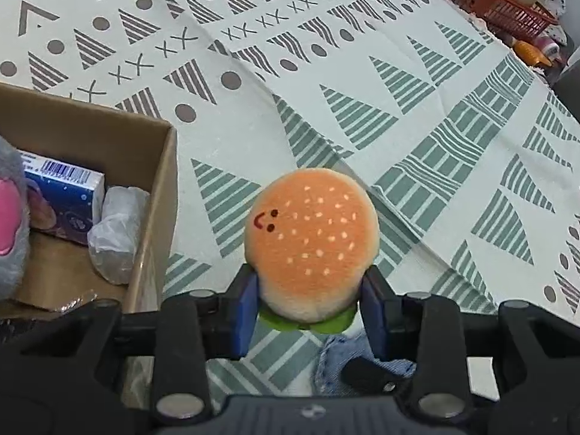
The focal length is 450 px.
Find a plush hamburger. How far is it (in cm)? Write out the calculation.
Position in the image: (313, 243)
Edges: (312, 168), (312, 331)
Apparent span = 331 - 168 = 163 px
Real span ~ 5.3 cm
Depth = focal length * real span / apparent span = 450 * 5.3 / 163 = 14.6 cm
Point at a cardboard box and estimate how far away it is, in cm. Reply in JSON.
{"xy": [161, 201], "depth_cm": 17.7}
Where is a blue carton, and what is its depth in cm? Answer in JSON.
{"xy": [65, 198], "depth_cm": 20.4}
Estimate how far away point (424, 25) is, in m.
0.528
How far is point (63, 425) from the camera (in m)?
0.050
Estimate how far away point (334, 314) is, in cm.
13.3
